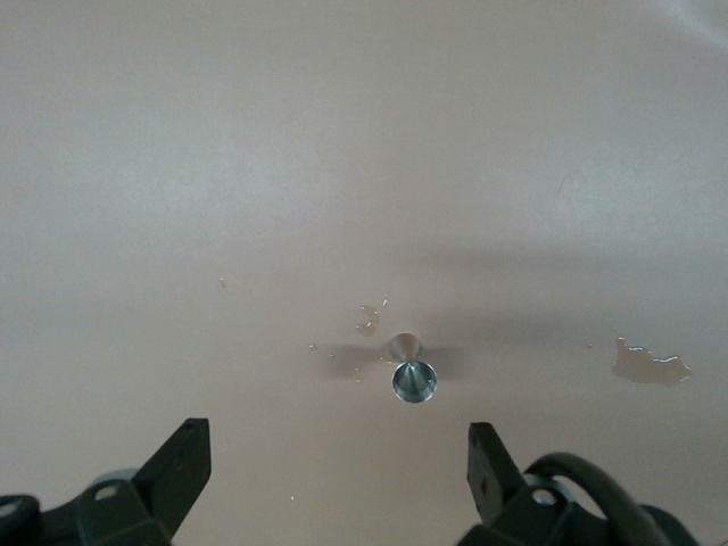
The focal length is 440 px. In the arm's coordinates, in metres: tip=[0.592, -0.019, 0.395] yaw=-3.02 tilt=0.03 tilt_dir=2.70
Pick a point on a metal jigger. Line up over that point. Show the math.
Metal jigger: at (405, 346)
Where the gripper would land: (352, 293)
Error right in the picture ≈ 0.067 m
Error up in the picture ≈ -0.072 m
Picture right, in the arm's axes = (cos(yaw), sin(yaw)) = (cos(-3.02), sin(-3.02)) = (-0.993, -0.121)
Picture up, in the arm's axes = (-sin(yaw), cos(yaw)) = (0.121, -0.993)
Move = error right × picture right + error up × picture up = 0.067 × (-0.993, -0.121) + (-0.072) × (0.121, -0.993) = (-0.075, 0.063) m
Target = tip + move = (0.592, -0.019) + (-0.075, 0.063) = (0.517, 0.044) m
Length of the move = √((-0.075)² + 0.063²) = 0.098 m
Lined up before moving (within 0.02 m)? 0.098 ≥ 0.02, so no
